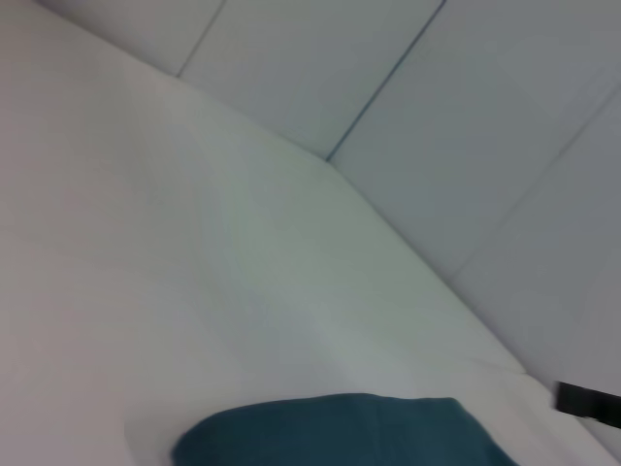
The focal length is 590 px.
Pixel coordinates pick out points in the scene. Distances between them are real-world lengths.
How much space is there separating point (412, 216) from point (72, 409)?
2.880 feet

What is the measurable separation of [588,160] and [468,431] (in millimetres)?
565

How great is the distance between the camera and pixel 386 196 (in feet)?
3.702

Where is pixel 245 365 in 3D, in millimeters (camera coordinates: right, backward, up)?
(-38, -380, -83)

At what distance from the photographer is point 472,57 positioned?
3.522 ft

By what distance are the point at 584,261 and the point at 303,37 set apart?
585mm

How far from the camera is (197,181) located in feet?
2.022

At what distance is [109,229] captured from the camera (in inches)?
16.29

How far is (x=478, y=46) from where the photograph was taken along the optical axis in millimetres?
1071

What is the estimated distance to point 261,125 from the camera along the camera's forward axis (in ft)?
3.616

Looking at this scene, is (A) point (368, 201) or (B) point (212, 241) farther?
(A) point (368, 201)

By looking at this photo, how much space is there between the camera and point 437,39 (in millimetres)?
1134

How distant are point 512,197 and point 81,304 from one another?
789 mm

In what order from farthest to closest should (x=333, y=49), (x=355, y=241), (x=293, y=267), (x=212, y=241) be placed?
(x=333, y=49), (x=355, y=241), (x=293, y=267), (x=212, y=241)

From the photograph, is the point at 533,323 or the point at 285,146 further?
the point at 285,146

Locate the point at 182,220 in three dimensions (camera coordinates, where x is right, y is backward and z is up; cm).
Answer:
(-10.4, -50.8, 1.4)

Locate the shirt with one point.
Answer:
[341,431]

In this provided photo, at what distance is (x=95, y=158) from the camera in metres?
0.501
